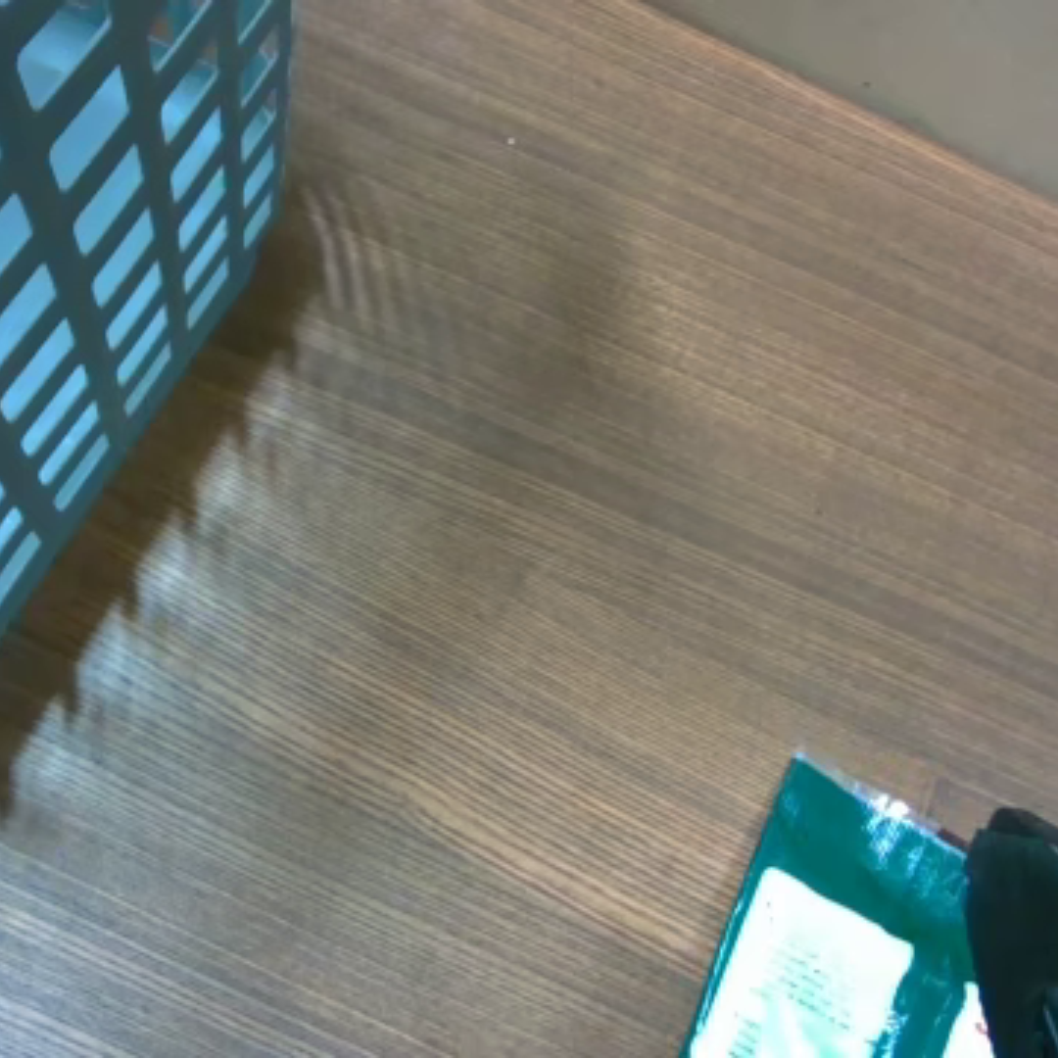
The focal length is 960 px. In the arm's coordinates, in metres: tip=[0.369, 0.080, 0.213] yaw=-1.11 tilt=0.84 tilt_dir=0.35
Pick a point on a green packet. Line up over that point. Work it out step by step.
Green packet: at (841, 980)
Where the gripper would land: (397, 894)
Error right in the picture ~ 0.141 m
Error up in the picture ~ -0.026 m
Picture right, in the arm's axes = (cos(yaw), sin(yaw)) = (cos(-1.11), sin(-1.11)) = (0.445, -0.896)
Picture up, in the arm's axes = (-sin(yaw), cos(yaw)) = (0.896, 0.445)
Move = error right * picture right + error up * picture up = 0.141 * (0.445, -0.896) + (-0.026) * (0.896, 0.445) = (0.039, -0.138) m
Target = tip + move = (0.369, 0.080) + (0.039, -0.138) = (0.408, -0.058) m
Distance to move = sqrt(0.039**2 + (-0.138)**2) = 0.143 m
Already lined up (within 0.02 m)? 0.143 >= 0.02, so no
